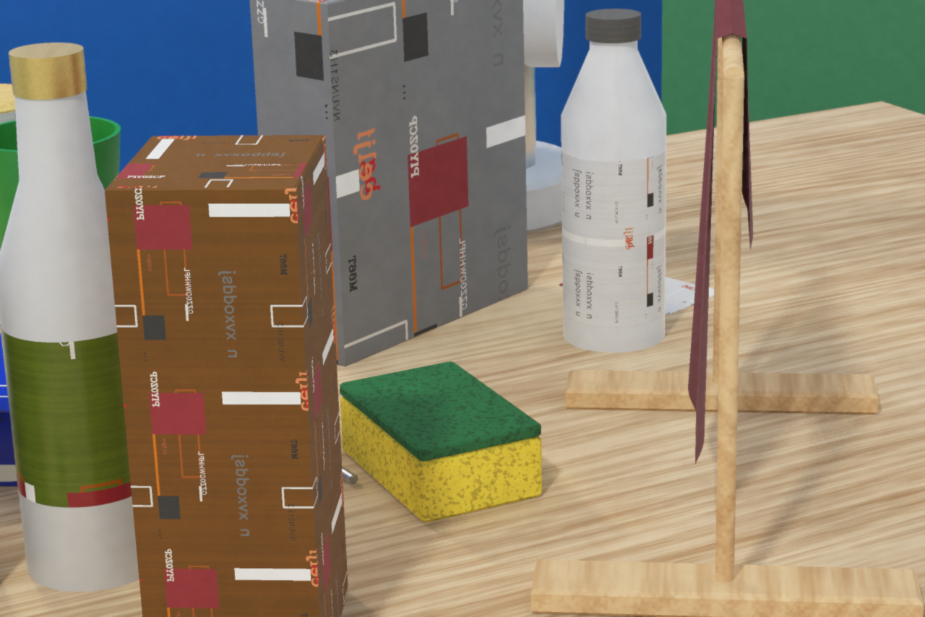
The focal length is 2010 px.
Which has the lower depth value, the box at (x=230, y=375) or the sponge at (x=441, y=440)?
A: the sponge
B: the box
B: the box
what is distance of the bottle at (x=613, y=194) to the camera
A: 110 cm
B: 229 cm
A: 110 cm
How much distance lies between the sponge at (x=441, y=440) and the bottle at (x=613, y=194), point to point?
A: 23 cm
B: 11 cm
A: 23 cm
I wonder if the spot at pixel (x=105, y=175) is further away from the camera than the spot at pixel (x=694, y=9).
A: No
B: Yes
A: No
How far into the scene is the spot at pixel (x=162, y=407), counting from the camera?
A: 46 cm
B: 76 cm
B: 76 cm
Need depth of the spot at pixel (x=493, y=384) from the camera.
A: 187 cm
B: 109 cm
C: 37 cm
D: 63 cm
B: 109 cm
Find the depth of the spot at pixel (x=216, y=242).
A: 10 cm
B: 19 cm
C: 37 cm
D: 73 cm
D: 73 cm
